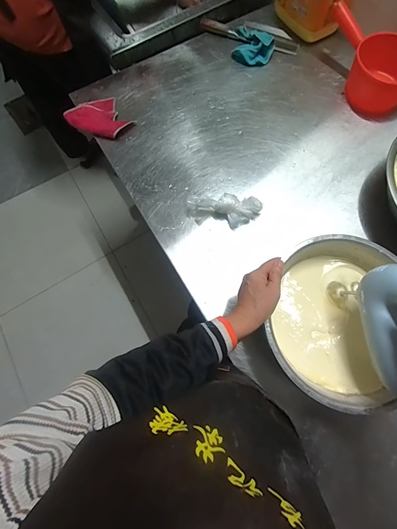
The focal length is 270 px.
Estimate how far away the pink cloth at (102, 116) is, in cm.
69.7
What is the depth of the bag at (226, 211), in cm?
59.7
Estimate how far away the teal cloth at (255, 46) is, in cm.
78.3
